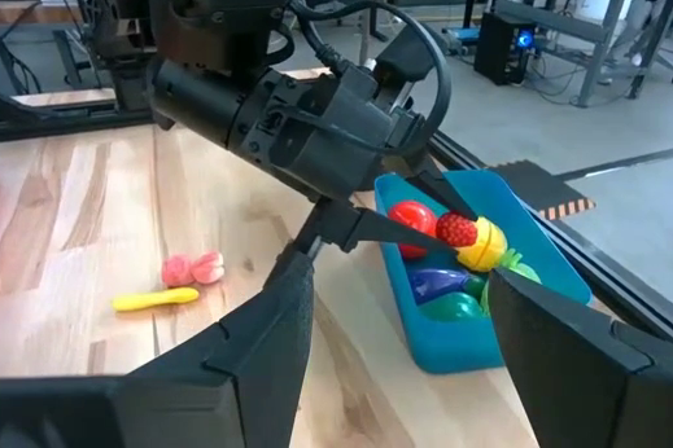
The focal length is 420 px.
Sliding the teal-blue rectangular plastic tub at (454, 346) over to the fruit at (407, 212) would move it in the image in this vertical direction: up.
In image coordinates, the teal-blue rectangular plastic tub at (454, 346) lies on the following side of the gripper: right.
